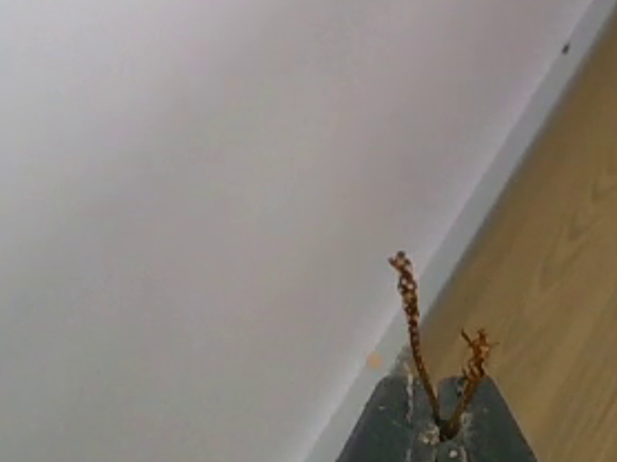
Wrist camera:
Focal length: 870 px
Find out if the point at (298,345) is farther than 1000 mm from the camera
No

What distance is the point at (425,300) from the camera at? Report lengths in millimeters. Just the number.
594

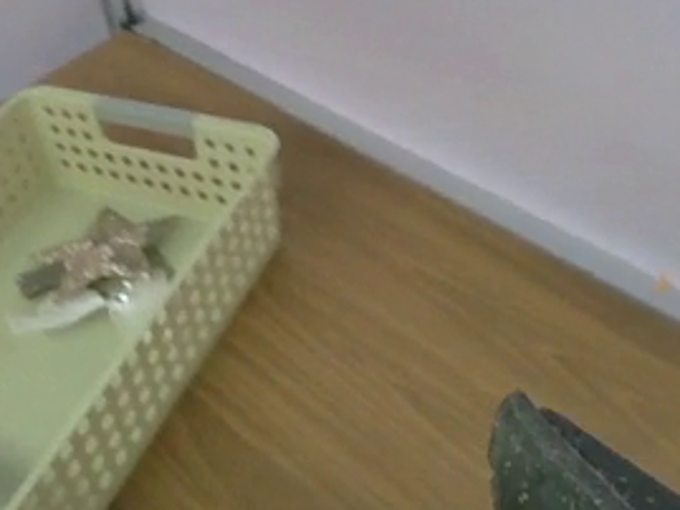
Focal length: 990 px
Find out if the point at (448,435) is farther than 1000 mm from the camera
No

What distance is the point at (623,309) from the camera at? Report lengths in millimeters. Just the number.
592

